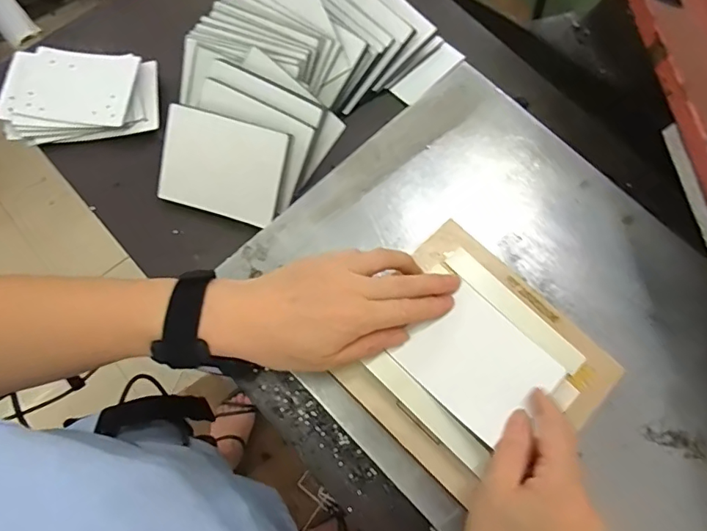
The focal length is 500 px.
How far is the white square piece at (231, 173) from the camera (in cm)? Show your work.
Opposite edges: (162, 149), (280, 182)
Real size ≈ 10.7 cm
Size in pixels = √((280 - 162)² + (182 - 149)²) = 123 px
Distance = focal length · real size / size in pixels = 500 · 10.7 / 123 = 43.5 cm
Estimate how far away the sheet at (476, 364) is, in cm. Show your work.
Opposite edges: (455, 293), (557, 386)
Real size ≈ 10.1 cm
Size in pixels = √((557 - 455)² + (386 - 293)²) = 138 px
Distance = focal length · real size / size in pixels = 500 · 10.1 / 138 = 36.6 cm
